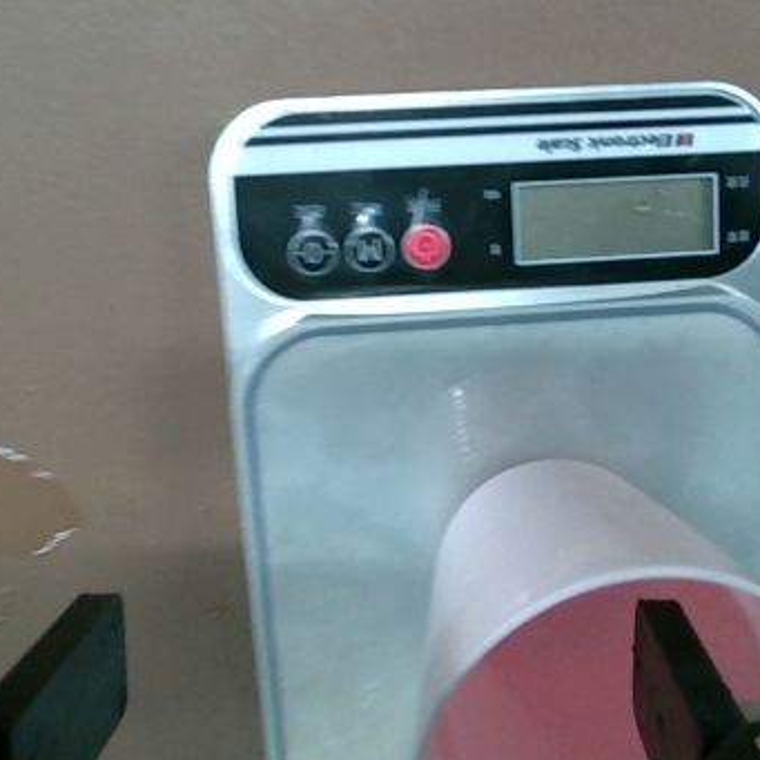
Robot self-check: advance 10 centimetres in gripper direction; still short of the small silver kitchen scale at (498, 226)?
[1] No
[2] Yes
[1]
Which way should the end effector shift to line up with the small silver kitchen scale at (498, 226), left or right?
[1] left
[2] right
[2]
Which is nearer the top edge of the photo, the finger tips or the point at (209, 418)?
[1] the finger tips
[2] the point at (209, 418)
[2]
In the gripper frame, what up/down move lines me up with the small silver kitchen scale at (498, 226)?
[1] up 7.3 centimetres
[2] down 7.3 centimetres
[1]
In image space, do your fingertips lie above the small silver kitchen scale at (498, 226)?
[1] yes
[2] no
[2]
